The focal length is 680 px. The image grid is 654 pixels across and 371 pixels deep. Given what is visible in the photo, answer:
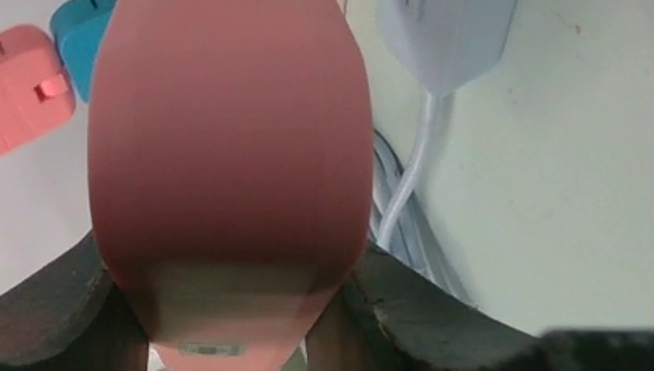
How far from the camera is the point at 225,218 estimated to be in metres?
0.085

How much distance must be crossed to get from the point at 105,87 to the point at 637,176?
7.44 inches

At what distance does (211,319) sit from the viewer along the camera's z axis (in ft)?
0.372

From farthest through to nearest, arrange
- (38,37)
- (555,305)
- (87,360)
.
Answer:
(555,305) > (38,37) > (87,360)

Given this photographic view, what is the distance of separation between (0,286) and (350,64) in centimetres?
89.0

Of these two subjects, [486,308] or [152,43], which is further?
[486,308]

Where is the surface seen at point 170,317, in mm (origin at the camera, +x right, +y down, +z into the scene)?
(-26, 22, 111)

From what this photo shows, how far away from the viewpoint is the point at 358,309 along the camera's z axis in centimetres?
8.7

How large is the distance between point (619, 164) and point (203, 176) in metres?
0.181

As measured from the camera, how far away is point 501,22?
0.237m

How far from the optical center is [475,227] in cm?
34.4

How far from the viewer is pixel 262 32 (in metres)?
0.087

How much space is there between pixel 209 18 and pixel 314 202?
2.8 centimetres

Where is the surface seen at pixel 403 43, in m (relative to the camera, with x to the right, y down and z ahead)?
(0.028, -0.053, 0.256)

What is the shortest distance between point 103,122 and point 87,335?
0.025 meters

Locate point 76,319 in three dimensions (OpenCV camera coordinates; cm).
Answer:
(-2.8, 1.5, 7.4)

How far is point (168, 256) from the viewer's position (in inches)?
3.46

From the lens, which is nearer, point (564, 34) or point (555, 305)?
point (564, 34)

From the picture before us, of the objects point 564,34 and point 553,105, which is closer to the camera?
point 564,34

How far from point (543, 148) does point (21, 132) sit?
0.753 feet

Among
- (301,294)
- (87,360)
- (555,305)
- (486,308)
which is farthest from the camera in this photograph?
(486,308)

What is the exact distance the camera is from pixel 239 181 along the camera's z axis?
84 mm

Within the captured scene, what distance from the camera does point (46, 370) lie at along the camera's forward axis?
5.7cm
